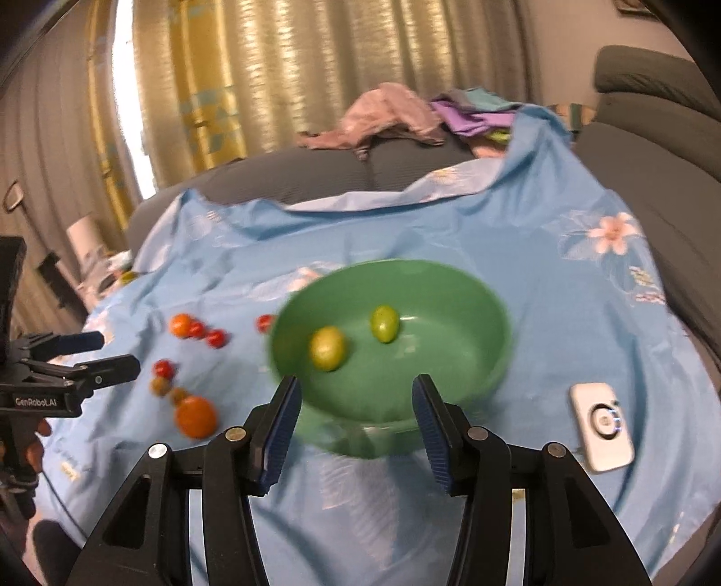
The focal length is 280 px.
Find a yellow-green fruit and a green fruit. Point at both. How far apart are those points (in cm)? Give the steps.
Yellow-green fruit: pixel (327, 348), depth ≈ 27.7 cm
Green fruit: pixel (384, 322), depth ≈ 29.9 cm
Gap in the image plane ≈ 6.4 cm
Depth gap = 29.9 - 27.7 = 2.2 cm
Total distance = sqrt(gap in the image plane^2 + depth gap^2) = sqrt(6.4^2 + 2.2^2) = 6.8 cm
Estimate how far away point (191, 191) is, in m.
0.569
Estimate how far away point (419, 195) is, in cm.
56.6
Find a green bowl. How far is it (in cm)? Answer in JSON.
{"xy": [450, 288], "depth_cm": 27.6}
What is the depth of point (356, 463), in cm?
20.0
